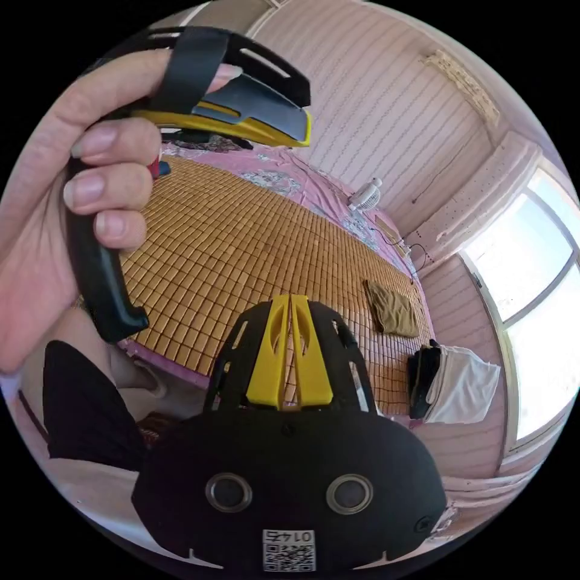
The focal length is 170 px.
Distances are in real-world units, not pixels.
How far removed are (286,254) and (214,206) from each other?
33.3 cm

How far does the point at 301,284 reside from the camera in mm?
534

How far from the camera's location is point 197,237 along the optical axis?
1.474 ft

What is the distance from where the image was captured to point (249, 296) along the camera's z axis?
0.435m

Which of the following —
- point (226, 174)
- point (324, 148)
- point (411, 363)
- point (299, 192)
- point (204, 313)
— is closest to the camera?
point (204, 313)

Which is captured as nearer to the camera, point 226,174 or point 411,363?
point 411,363

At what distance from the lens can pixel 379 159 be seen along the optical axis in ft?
4.252

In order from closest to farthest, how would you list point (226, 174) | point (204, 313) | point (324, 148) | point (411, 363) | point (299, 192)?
point (204, 313) < point (411, 363) < point (226, 174) < point (299, 192) < point (324, 148)

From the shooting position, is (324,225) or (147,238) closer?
(147,238)

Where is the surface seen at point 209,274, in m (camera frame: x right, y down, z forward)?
(-0.215, -0.054, 0.413)

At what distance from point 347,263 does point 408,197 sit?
5.536ft

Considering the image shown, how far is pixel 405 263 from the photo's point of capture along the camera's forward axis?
3.666ft

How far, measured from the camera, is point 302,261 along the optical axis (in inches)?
23.34

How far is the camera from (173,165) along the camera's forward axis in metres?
0.589

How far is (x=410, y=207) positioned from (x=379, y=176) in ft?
1.771

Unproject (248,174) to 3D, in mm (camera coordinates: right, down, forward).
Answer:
(-249, -696, 813)

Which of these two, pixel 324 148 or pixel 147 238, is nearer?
pixel 147 238

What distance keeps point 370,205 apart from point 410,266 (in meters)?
0.578

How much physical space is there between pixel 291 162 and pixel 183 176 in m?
1.049

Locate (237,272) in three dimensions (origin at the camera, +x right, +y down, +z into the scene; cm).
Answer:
(-15.3, -6.3, 45.6)

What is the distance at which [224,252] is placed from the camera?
47.0cm

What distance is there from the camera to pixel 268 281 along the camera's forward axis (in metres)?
0.486

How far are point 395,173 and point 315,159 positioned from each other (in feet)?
2.927
